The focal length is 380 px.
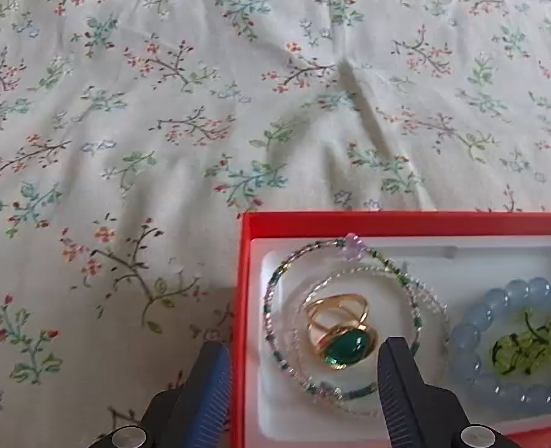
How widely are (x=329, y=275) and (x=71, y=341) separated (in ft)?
0.400

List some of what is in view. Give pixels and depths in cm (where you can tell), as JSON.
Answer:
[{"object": "green stone", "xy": [347, 348], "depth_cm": 15.1}, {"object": "blue bead bracelet", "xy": [521, 299]}, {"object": "red jewelry box", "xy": [429, 222], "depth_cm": 17.5}]

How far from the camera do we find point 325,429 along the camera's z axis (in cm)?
14.2

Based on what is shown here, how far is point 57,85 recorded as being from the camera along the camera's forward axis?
0.338m

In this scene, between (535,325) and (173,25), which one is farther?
(173,25)

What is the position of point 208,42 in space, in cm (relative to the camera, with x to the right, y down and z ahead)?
(-5.8, -15.2, 35.5)

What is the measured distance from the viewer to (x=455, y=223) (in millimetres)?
175

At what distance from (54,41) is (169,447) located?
0.395 meters

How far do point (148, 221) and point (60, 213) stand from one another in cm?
5.5

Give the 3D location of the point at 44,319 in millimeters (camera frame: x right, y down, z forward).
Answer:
(-113, 45, 196)

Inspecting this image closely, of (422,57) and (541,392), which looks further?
(422,57)

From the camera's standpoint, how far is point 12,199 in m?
0.239

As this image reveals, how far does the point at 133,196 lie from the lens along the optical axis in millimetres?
244

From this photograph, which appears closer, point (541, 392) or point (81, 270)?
point (541, 392)

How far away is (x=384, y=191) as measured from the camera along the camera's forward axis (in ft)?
0.807

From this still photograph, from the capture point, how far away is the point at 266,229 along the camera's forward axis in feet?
0.586

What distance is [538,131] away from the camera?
296 mm
